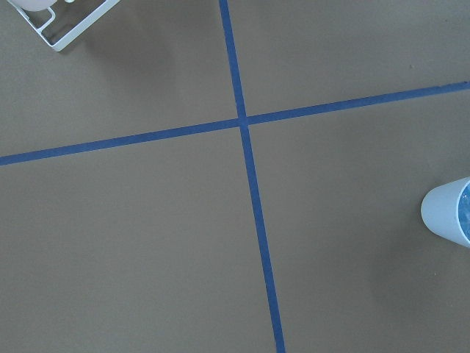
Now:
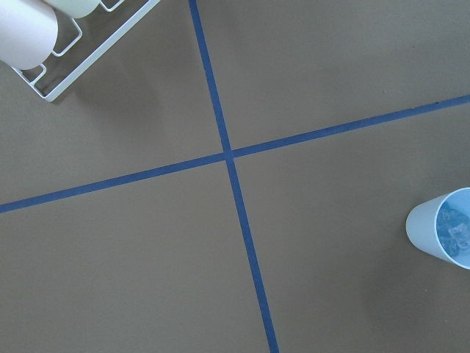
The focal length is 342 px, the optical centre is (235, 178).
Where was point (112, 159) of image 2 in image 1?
[121, 117]
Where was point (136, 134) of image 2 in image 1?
[148, 92]
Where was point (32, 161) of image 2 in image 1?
[37, 113]
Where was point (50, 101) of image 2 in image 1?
[57, 51]
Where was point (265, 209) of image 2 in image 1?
[277, 181]
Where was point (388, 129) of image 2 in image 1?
[412, 106]
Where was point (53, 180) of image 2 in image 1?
[58, 135]
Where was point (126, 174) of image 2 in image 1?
[135, 134]
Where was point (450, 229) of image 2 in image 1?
[467, 214]
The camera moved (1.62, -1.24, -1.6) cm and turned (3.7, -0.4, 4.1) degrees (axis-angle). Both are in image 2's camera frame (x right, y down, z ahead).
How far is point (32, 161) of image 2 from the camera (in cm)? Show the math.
Match in image 1: (37, 113)
Lens distortion: small
With the camera's turn undone = (37, 113) rotated by (-3.7, 0.4, -4.1) degrees = (39, 150)
Shift in y = 150 - 161 = -11 px
Pixels from centre = 150 - 178 = -28 px
Depth = (focal length * move down - pixels from centre * move ahead) / shift = (342 * (-1.24) - (-28) * (-1.6)) / (-11) = (-424.08 - 44.8) / (-11) = -468.88 / (-11) = 42.6 cm
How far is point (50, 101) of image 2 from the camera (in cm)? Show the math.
Match in image 1: (57, 51)
Lens distortion: small
With the camera's turn undone = (57, 51) rotated by (-3.7, 0.4, -4.1) degrees = (56, 88)
Shift in y = 88 - 101 = -13 px
Pixels from centre = 88 - 178 = -90 px
Depth = (focal length * move down - pixels from centre * move ahead) / shift = (342 * (-1.24) - (-90) * (-1.6)) / (-13) = (-424.08 - 144) / (-13) = -568.08 / (-13) = 43.7 cm
